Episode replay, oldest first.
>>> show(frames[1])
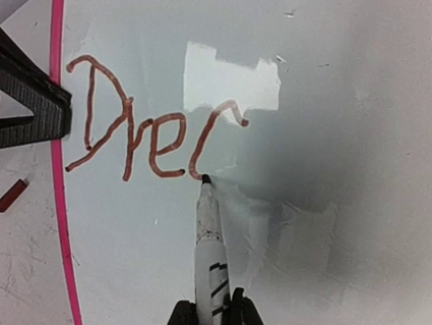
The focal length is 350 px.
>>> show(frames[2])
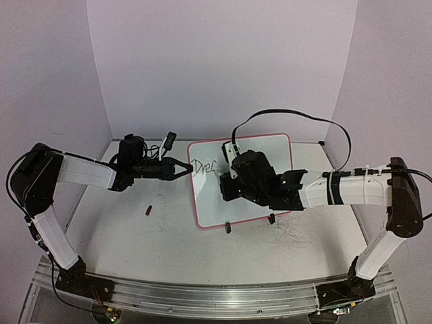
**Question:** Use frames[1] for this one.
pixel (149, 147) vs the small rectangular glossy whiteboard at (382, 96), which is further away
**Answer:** Pixel (149, 147).

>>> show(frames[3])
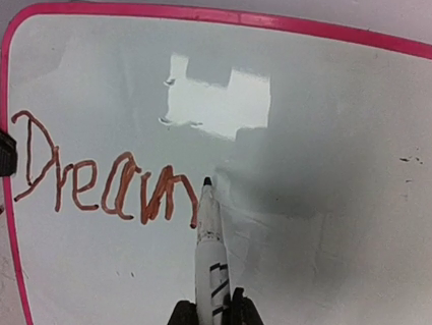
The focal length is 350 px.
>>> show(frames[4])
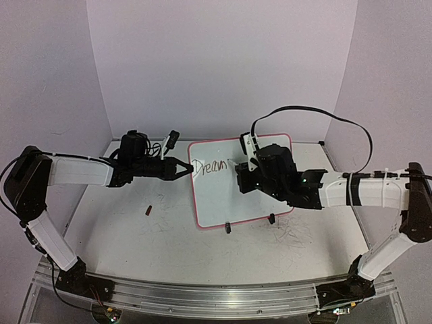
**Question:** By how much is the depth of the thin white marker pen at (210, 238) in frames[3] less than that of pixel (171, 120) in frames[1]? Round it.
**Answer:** 3 cm.

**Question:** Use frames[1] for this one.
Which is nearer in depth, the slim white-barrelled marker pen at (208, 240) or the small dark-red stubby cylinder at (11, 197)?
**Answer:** The slim white-barrelled marker pen.

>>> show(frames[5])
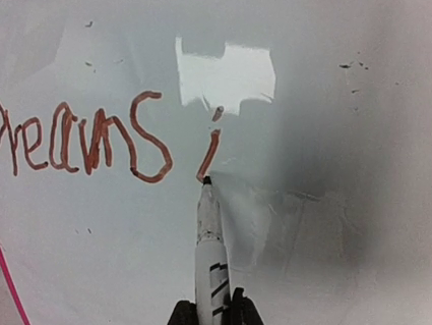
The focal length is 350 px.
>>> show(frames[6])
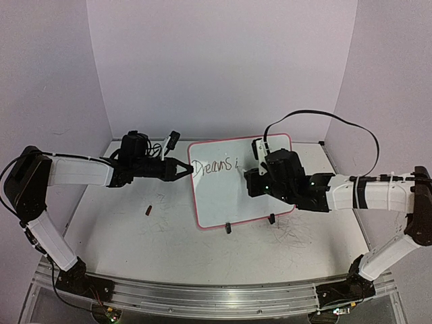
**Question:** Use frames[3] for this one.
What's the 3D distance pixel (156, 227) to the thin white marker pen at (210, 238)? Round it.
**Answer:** 7 cm.

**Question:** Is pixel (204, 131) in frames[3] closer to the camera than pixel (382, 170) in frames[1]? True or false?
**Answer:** False.

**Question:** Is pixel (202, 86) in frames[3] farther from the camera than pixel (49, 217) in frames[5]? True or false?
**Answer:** False.

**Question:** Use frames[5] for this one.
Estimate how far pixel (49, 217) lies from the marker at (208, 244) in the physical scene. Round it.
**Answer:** 12 cm.

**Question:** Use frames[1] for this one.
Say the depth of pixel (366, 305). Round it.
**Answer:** 15 cm.

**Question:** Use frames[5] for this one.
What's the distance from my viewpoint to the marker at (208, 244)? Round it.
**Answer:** 11 cm.

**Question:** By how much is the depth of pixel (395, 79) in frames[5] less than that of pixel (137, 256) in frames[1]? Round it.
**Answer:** 5 cm.

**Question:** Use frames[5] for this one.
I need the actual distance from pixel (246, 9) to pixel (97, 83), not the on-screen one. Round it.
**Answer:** 7 cm.

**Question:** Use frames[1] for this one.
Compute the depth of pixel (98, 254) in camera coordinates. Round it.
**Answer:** 17 cm.

